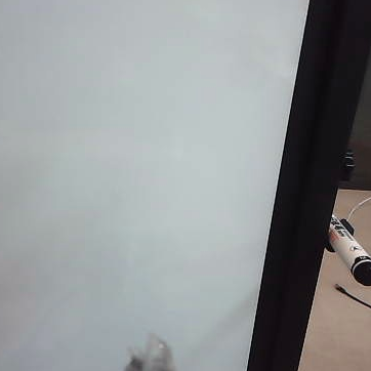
Determine if the short white black-tipped pen @ x=353, y=251 is positioned left of the end effector. True or false? -> false
Say the depth of the short white black-tipped pen @ x=353, y=251. (Unit: millimeters) Digits only. -> 291
